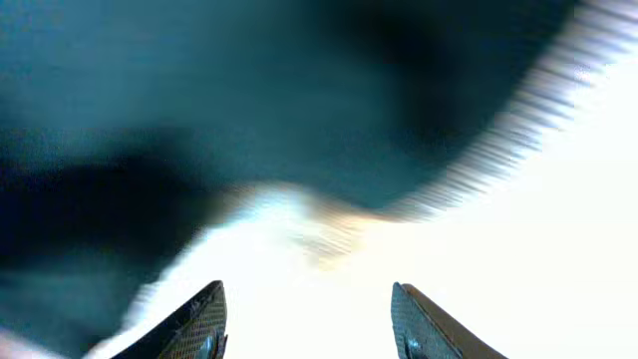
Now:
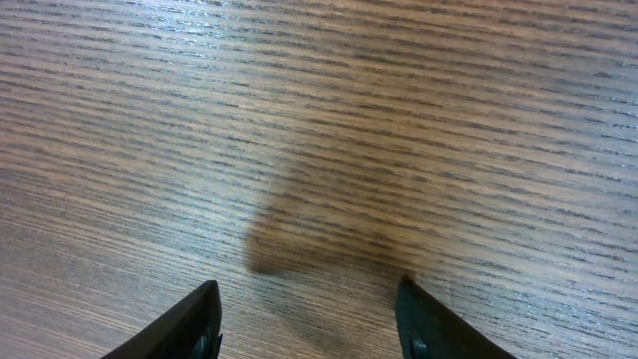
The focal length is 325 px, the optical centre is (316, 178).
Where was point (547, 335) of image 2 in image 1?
out of view
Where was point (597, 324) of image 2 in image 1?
out of view
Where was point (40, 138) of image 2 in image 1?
out of view
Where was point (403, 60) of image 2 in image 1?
out of view
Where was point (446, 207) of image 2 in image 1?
out of view
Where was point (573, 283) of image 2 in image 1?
out of view
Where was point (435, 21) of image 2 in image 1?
out of view
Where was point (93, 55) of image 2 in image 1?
out of view
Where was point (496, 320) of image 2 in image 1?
out of view
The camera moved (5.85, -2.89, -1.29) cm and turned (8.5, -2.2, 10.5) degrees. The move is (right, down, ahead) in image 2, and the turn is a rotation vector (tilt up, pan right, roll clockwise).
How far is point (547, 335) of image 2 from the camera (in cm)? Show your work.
In image 1: out of view, so can't triangulate
Depth ≈ 9.1 cm
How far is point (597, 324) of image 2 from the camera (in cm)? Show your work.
In image 1: out of view, so can't triangulate
Depth ≈ 8.6 cm
